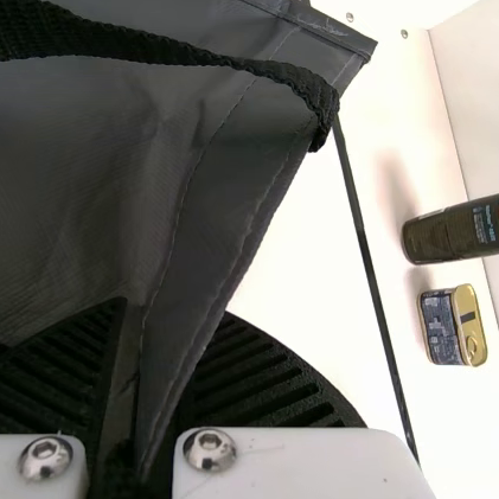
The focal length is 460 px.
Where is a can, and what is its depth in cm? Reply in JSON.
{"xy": [452, 322], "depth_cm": 54.8}
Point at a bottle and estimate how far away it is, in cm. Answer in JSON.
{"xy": [497, 224], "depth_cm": 49.2}
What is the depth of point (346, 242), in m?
0.513
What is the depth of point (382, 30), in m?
0.633
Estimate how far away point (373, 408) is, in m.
0.496
